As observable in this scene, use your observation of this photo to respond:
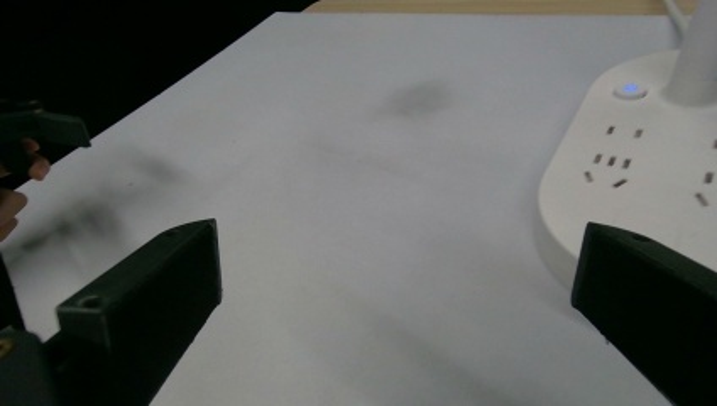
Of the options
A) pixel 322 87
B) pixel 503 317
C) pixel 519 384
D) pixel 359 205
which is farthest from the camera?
pixel 322 87

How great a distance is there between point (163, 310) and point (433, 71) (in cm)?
33.4

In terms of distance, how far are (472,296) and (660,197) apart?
9.7 cm

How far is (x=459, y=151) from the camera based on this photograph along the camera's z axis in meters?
0.268

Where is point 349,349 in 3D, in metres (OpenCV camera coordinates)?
(-0.005, 0.078, 0.195)

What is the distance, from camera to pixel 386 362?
0.606ft

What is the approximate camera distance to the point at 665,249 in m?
0.075

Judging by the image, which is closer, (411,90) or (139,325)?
(139,325)

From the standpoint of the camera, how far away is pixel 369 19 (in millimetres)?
483

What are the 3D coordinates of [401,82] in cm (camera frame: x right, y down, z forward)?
(4.2, -11.7, 35.5)

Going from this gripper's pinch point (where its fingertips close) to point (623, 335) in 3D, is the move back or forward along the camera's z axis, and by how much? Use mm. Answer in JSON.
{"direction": "back", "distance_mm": 35}

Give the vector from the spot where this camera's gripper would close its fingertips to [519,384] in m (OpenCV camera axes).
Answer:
(0.062, 0.073, 0.048)

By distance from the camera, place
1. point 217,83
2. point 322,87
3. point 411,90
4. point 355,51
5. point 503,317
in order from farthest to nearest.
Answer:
point 217,83 → point 355,51 → point 322,87 → point 411,90 → point 503,317

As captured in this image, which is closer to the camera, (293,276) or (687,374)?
(687,374)

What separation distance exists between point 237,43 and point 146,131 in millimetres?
219

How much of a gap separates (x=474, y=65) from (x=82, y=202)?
43.4cm

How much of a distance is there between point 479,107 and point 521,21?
0.140 meters

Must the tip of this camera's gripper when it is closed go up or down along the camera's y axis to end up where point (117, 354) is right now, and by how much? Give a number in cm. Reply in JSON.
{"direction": "down", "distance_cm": 1.7}

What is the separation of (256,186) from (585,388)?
0.863ft

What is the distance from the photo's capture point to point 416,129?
0.985 feet

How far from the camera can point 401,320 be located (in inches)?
7.76

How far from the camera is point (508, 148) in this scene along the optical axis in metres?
0.255

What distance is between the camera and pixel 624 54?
282 mm

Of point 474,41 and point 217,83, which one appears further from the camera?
point 217,83

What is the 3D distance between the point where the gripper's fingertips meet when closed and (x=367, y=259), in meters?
0.121

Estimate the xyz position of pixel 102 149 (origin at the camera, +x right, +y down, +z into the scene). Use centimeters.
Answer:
(-33.9, -7.0, 48.4)

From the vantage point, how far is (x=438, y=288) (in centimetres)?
20.2
